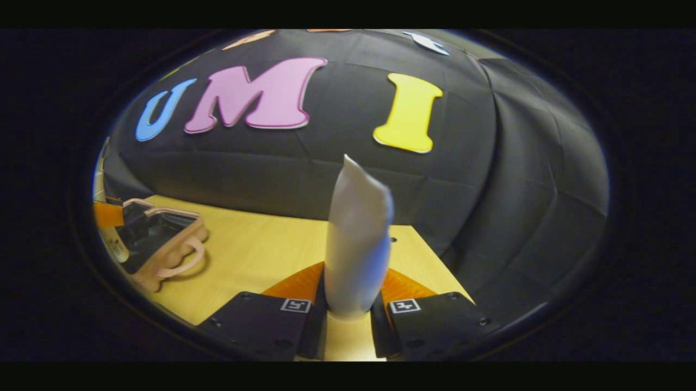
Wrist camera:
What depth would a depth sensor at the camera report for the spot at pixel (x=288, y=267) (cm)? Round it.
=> about 30 centimetres
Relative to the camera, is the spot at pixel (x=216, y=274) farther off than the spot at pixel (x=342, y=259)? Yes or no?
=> yes
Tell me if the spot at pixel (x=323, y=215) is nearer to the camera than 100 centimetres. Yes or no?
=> yes
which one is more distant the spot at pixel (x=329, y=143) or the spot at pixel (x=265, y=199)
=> the spot at pixel (x=265, y=199)
